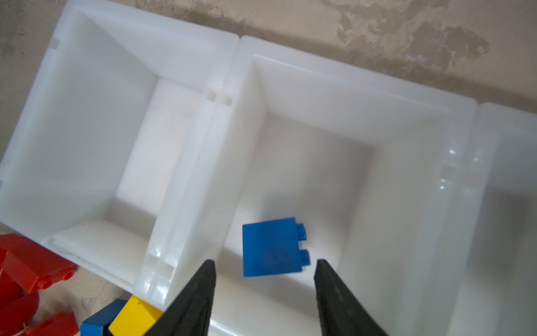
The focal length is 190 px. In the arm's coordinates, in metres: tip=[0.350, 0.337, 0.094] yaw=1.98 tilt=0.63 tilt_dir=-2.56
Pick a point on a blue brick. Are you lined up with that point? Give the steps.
Blue brick: at (271, 246)
Where the gripper would land if lowered vertically: (270, 252)
Error right in the image ≈ 0.001 m
Error up in the image ≈ 0.003 m
Image right, in the arm's axes = (cos(yaw), sin(yaw)) = (cos(1.98), sin(1.98)) = (-0.398, 0.917)
Image up, in the arm's axes = (-sin(yaw), cos(yaw)) = (-0.917, -0.398)
Move = error right × image right + error up × image up = 0.001 × (-0.398, 0.917) + 0.003 × (-0.917, -0.398) = (-0.003, 0.000) m
New position = tip + move = (0.350, 0.337) + (-0.003, 0.000) = (0.347, 0.337) m
Length of the move = √((-0.003)² + 0.000²) = 0.003 m
Lined up (within 0.02 m)? 0.003 < 0.02, so yes
